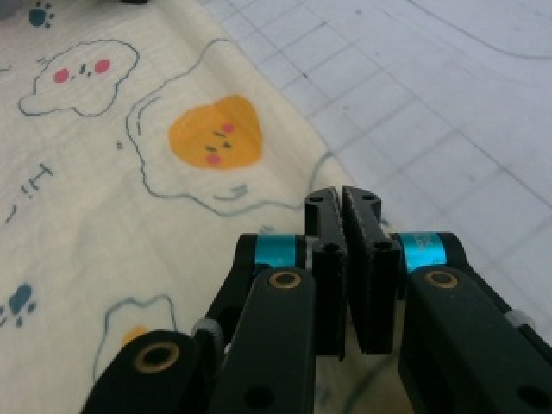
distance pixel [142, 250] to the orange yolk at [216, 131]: 5.2 centimeters
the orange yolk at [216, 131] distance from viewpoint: 14.6 centimeters
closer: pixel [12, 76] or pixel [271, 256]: pixel [271, 256]
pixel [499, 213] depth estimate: 10.4 centimeters
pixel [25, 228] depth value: 15.2 centimeters
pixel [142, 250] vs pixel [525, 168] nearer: pixel [525, 168]
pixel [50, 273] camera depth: 13.9 centimeters
